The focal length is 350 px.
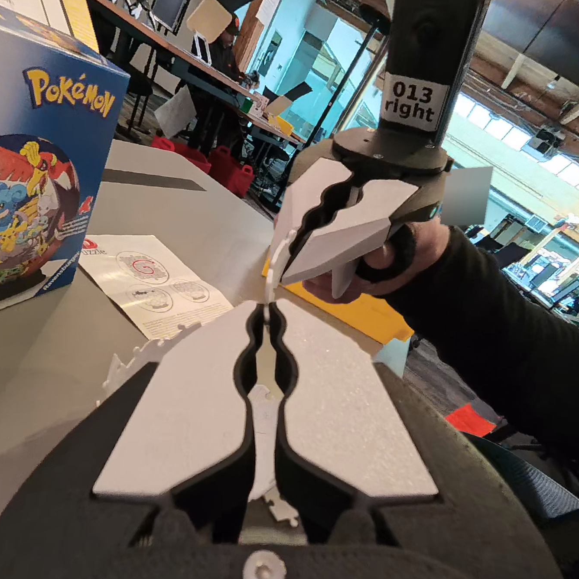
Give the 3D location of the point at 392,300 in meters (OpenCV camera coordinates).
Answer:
(0.091, 0.013, 0.319)

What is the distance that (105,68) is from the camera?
24.3 centimetres

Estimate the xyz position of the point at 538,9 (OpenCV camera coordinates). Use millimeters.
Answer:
(2096, -2337, 3468)

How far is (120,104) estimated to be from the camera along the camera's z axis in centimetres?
27.1

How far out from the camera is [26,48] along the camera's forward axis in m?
0.190

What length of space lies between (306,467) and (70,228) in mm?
311

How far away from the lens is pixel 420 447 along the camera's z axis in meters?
0.070

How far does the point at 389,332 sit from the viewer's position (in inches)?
24.79

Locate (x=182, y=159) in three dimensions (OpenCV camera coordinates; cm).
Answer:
(-28.7, -33.3, 95.2)

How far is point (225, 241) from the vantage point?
2.133 feet

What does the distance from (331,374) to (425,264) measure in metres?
0.223

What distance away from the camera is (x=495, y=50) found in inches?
220.34

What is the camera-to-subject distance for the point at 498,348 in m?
0.313

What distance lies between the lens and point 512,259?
295.4 centimetres
